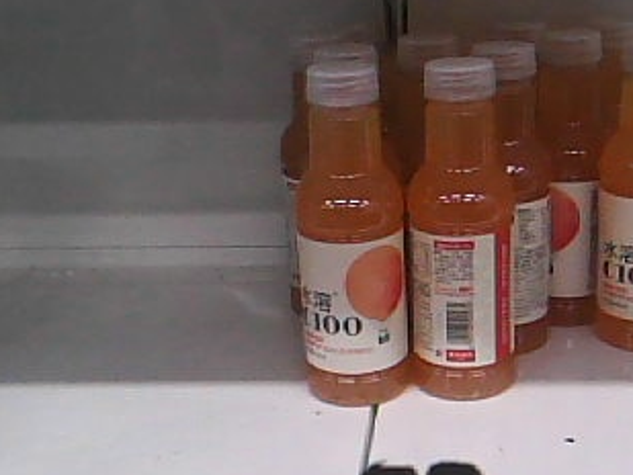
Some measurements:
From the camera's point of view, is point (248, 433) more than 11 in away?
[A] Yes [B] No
[A]
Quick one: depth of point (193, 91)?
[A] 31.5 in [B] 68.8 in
[A]
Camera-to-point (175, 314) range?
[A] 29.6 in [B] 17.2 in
[A]
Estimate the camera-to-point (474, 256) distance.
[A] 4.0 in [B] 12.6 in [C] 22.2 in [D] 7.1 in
[C]
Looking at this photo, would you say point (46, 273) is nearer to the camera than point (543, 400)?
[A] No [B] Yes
[A]
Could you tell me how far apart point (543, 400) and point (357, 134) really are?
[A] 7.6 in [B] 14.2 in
[A]
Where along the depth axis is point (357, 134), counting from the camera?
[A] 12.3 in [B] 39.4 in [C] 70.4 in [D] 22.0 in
[D]
